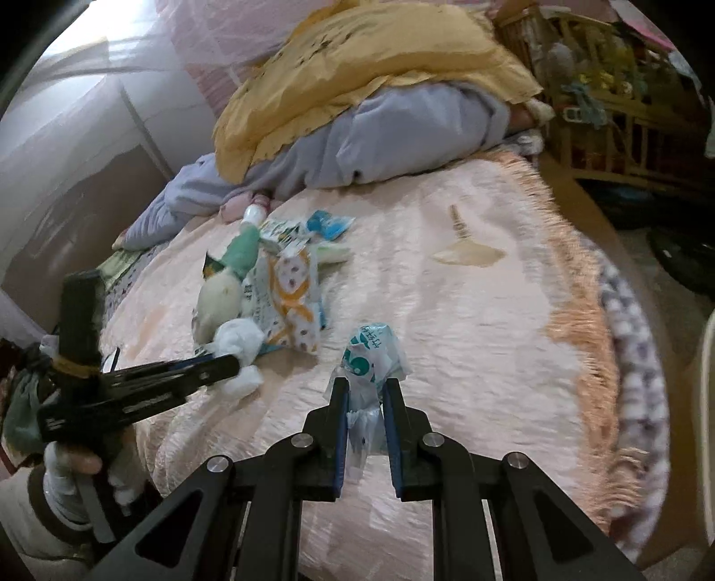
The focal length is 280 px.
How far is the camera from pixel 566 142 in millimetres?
572

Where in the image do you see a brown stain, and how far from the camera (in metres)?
(467, 255), 0.241 metres

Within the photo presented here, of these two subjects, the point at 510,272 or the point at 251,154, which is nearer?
the point at 510,272

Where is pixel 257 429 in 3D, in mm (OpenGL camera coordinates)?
(-83, -91, -199)

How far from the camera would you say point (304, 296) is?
23.2cm

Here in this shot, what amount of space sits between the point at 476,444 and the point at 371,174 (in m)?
0.361

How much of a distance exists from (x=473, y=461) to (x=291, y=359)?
0.199 metres

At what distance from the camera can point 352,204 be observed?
0.416 metres

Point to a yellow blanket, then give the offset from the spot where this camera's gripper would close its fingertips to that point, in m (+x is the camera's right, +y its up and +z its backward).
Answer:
[371, 81], offset (0.017, 0.399, -0.179)

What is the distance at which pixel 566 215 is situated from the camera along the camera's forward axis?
22.8cm

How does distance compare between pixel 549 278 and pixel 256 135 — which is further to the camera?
pixel 256 135

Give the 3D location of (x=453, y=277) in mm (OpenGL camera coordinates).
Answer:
(82, 34, -231)

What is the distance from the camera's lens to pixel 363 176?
1.212 ft

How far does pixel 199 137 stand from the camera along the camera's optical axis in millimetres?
1372

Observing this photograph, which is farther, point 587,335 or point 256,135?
point 256,135

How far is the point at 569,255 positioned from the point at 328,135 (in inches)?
15.90

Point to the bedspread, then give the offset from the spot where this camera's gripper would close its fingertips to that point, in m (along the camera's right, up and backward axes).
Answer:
(469, 335), offset (0.076, 0.023, -0.054)

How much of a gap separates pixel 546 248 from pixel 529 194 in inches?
3.43

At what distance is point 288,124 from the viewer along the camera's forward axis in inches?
16.73

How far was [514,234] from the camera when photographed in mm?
227
